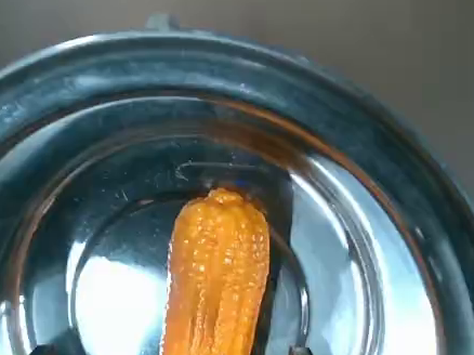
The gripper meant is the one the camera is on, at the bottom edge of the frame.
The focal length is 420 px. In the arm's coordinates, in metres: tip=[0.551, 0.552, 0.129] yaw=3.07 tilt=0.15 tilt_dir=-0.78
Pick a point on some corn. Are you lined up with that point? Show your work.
Corn: pixel (212, 302)
Going straight down, the gripper lands at: (187, 327)
Error right in the image ≈ 0.011 m
Error up in the image ≈ 0.012 m
Image right, in the arm's axes = (cos(yaw), sin(yaw)) = (cos(3.07), sin(3.07)) = (-0.997, 0.072)
Image up, in the arm's axes = (-sin(yaw), cos(yaw)) = (-0.072, -0.997)
Move = error right × image right + error up × image up = 0.011 × (-0.997, 0.072) + 0.012 × (-0.072, -0.997) = (-0.012, -0.011) m
Target = tip + move = (0.551, 0.552) + (-0.012, -0.011) = (0.539, 0.541) m
Distance to move = √((-0.012)² + (-0.011)²) = 0.016 m
Lined up (within 0.02 m)? 0.016 < 0.02, so yes
